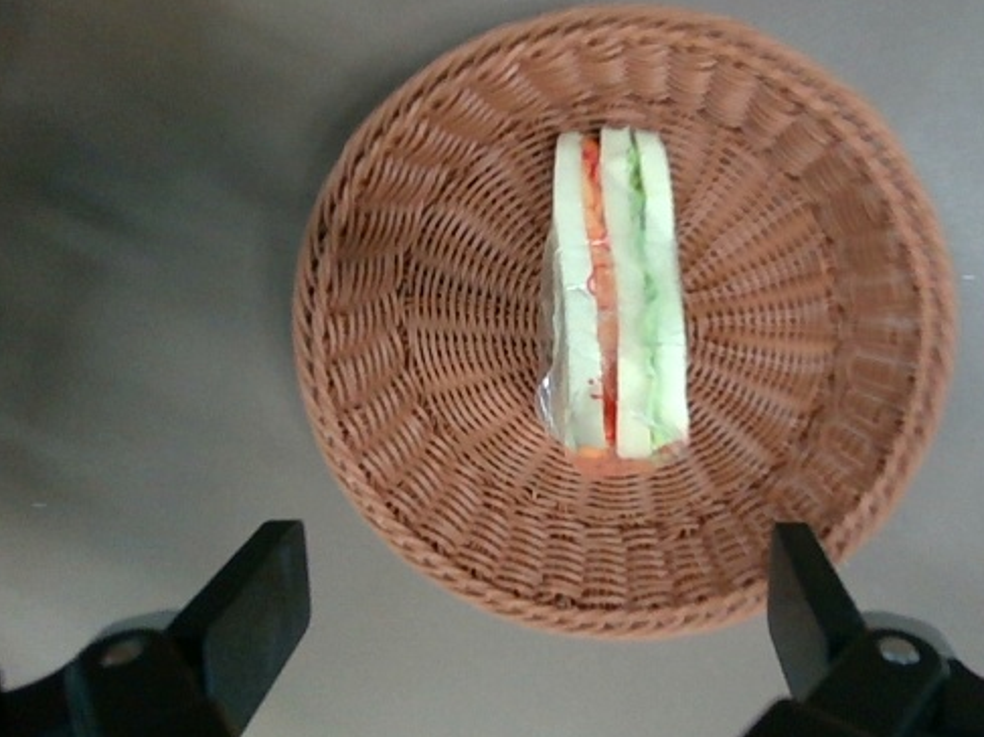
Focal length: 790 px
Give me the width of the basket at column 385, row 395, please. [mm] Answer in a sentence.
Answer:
To fit around the basket at column 385, row 395, the fingers should spread 292 mm.
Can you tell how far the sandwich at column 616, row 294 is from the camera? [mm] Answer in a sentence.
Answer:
The z-distance from the camera to the sandwich at column 616, row 294 is 306 mm.
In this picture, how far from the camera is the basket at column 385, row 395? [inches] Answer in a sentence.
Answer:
From the lens, the basket at column 385, row 395 is about 15.3 in away.
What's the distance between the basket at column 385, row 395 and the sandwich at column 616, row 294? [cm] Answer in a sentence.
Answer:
Measured in 3D, the distance from the basket at column 385, row 395 to the sandwich at column 616, row 294 is 14.9 cm.
